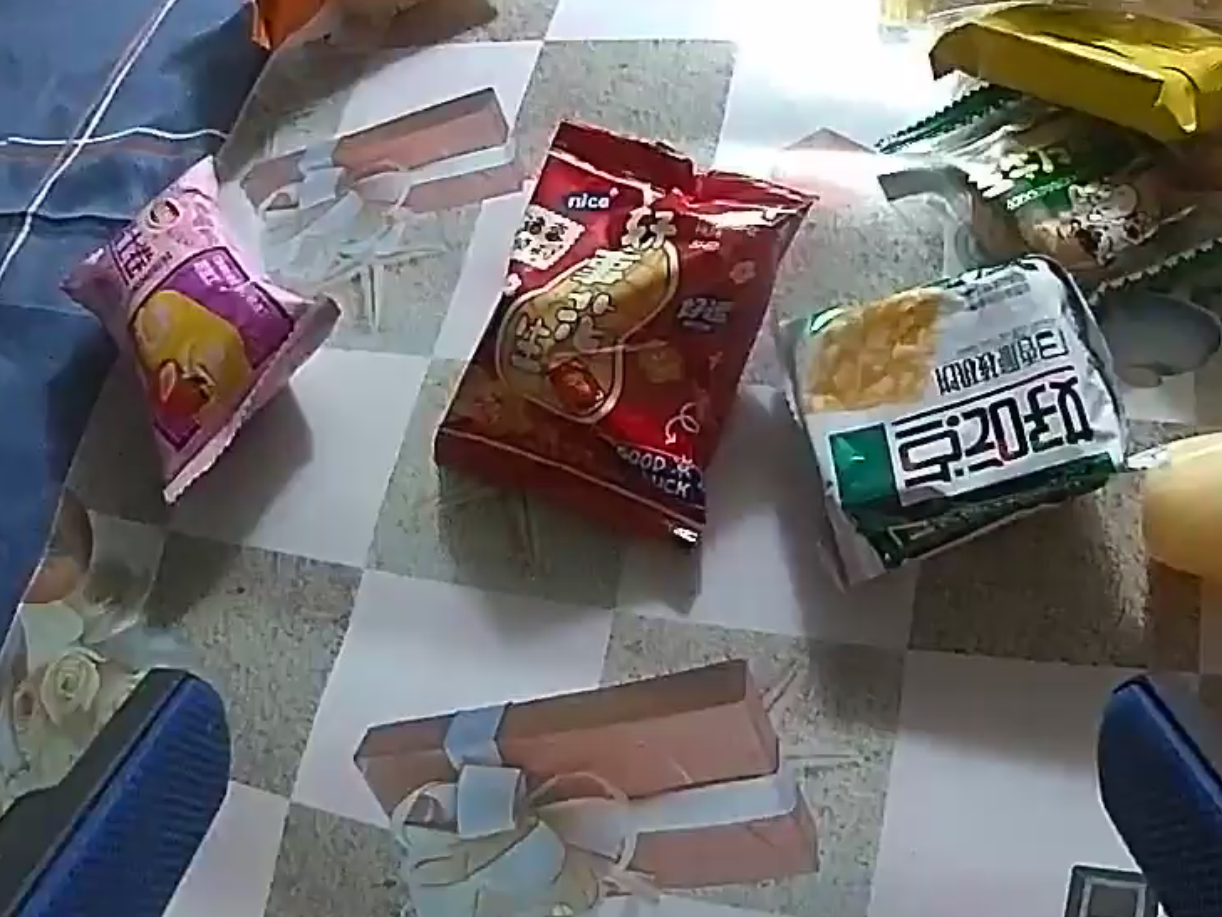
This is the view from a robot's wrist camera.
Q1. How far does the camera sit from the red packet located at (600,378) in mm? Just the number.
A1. 233

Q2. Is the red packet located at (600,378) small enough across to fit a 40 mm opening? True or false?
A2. False.

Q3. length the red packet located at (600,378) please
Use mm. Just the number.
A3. 88

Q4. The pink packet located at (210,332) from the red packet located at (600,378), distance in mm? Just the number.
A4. 107

